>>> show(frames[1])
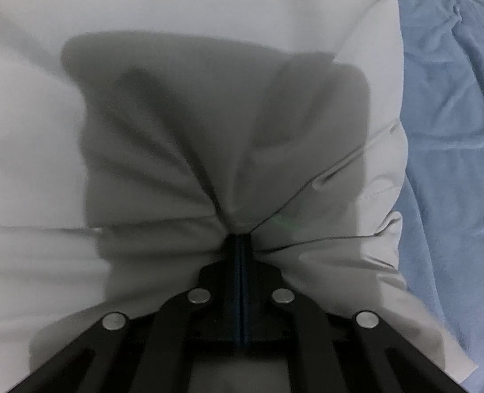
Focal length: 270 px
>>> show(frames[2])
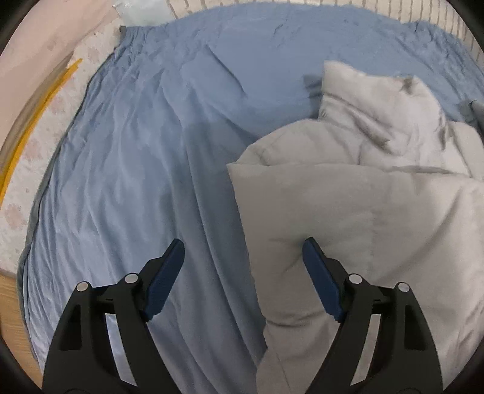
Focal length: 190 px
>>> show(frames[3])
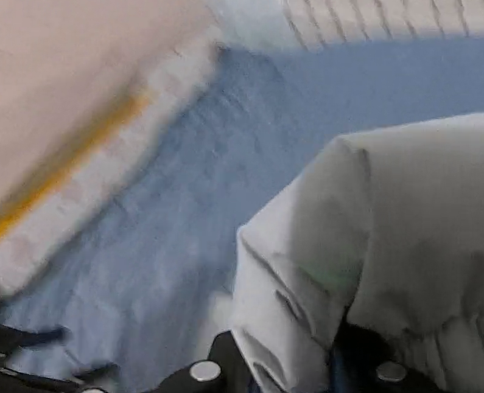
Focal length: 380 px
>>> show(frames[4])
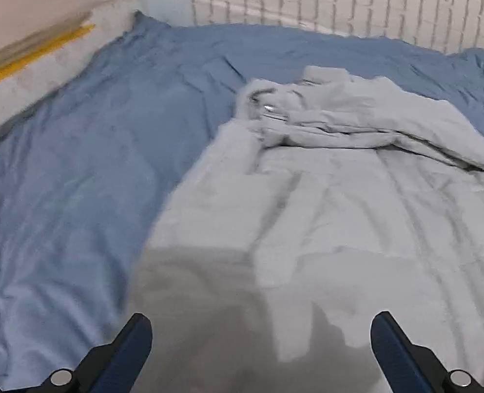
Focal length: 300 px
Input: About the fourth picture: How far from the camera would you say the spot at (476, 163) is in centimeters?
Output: 40.3 centimeters.
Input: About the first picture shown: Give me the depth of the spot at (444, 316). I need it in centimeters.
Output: 12.0 centimeters.
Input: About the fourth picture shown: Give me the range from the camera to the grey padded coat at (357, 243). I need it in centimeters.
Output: 27.2 centimeters.
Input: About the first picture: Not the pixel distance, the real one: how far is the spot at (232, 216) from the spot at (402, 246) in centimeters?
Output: 10.7 centimeters.
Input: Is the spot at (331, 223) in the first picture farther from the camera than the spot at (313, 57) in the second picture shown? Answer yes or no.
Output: No.
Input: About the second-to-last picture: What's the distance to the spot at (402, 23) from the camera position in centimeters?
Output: 97.5 centimeters.
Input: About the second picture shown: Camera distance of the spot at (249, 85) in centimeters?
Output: 29.0 centimeters.
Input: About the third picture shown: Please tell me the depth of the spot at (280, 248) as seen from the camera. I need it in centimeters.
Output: 9.3 centimeters.
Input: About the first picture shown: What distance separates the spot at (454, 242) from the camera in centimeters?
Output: 13.7 centimeters.
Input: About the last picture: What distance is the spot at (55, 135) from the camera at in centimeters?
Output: 61.6 centimeters.
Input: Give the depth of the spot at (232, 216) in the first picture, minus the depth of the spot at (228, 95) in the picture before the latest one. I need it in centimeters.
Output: -108.9 centimeters.
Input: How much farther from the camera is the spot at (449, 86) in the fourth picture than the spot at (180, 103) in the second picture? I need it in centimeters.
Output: 53.7 centimeters.
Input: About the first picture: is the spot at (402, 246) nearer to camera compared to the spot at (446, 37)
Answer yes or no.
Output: Yes.
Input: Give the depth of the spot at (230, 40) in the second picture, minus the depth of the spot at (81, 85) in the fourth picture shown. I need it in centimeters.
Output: -47.0 centimeters.
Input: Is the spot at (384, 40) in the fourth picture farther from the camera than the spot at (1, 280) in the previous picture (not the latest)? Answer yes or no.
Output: Yes.
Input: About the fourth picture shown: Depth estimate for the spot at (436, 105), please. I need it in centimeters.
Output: 52.8 centimeters.
